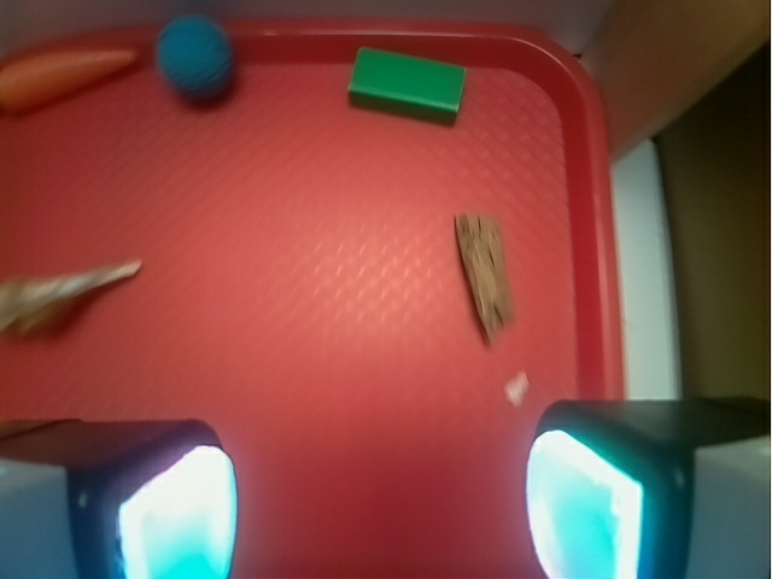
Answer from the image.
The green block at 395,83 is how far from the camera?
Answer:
20.9 cm.
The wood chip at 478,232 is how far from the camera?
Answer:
19.7 cm.
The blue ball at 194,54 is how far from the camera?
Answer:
19.6 cm.
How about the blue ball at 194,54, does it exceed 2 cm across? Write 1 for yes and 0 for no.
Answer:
1
